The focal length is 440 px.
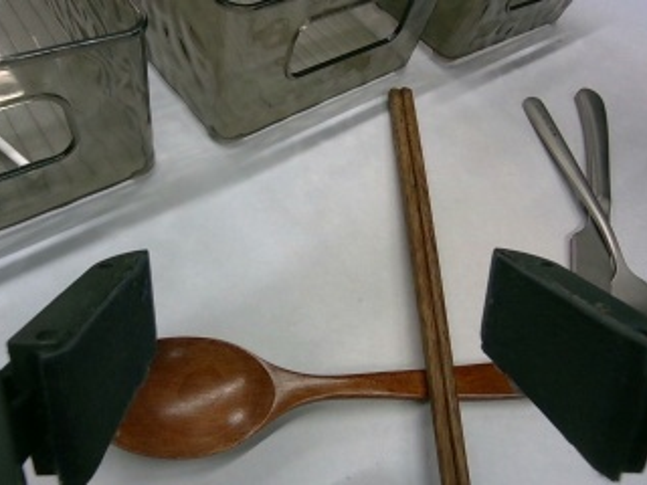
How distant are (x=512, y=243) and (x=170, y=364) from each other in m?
0.182

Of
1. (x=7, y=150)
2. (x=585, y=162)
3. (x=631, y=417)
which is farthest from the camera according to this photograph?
(x=585, y=162)

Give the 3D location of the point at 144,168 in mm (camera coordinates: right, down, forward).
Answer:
(-84, -35, 199)

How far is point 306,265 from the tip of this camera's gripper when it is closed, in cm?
8.8

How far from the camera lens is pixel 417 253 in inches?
8.21

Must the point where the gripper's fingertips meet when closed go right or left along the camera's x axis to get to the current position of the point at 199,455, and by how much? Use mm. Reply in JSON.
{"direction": "left", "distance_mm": 41}

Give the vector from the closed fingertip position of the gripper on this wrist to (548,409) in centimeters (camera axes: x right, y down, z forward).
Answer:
(4.3, 2.4, -2.8)

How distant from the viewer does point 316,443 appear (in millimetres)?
164

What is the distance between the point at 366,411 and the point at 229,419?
0.184 feet

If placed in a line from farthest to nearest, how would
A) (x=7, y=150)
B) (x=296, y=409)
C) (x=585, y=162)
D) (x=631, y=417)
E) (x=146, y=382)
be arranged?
(x=585, y=162) > (x=7, y=150) > (x=296, y=409) > (x=146, y=382) > (x=631, y=417)

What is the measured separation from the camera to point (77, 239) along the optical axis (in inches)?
7.03

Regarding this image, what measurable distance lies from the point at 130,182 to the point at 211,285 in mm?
65

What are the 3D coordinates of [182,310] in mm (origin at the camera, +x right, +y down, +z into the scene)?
(-58, 28, 176)

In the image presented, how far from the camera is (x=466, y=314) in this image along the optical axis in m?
0.210

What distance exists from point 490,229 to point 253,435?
0.525 ft

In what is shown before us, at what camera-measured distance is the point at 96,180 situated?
18.3 cm

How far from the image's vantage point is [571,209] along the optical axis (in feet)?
0.869

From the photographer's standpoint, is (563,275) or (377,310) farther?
(377,310)

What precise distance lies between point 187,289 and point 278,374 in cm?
5.3

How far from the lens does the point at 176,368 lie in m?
0.152

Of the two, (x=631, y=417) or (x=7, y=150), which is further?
(x=7, y=150)

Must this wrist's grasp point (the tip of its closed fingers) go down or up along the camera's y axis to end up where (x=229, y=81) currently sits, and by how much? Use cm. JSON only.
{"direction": "up", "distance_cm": 7.8}

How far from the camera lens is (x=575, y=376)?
79 mm

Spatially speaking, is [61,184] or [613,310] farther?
[61,184]

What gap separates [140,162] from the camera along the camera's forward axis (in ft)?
0.639

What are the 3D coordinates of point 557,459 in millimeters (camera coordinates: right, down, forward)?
(94, 88, 185)

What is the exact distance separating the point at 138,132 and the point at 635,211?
0.283 m
